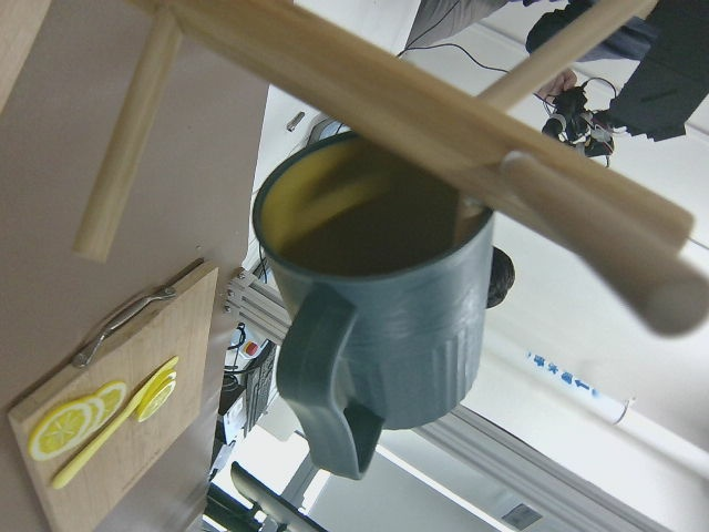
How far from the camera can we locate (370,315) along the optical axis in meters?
0.156

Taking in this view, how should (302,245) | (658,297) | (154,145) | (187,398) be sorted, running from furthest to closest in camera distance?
1. (187,398)
2. (154,145)
3. (302,245)
4. (658,297)

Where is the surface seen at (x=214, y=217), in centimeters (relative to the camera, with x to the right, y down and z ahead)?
(-14.7, -5.3, 53.7)

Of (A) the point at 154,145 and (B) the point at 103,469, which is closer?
(A) the point at 154,145

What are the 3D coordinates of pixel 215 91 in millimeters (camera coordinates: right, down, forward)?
(-115, -146, 424)

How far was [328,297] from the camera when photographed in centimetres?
15.3

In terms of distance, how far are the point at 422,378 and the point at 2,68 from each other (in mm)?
242

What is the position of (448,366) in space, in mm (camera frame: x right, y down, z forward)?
(33, 35, 184)

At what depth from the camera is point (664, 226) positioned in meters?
0.130

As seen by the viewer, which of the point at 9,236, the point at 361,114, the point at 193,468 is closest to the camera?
the point at 361,114

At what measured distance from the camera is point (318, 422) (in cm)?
15.4

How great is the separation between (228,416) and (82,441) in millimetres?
701

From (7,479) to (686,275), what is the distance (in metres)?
0.534

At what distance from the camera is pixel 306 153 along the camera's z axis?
19.1 centimetres

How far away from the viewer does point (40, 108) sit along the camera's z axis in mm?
286

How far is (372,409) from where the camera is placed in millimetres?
195

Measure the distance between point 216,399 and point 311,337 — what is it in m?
0.803

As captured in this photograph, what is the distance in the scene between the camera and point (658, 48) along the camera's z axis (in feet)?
2.670

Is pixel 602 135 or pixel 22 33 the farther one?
pixel 602 135

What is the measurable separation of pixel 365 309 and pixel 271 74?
0.250 feet

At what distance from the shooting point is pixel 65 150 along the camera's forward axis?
1.047ft

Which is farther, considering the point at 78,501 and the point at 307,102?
the point at 78,501

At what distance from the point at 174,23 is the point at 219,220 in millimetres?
397
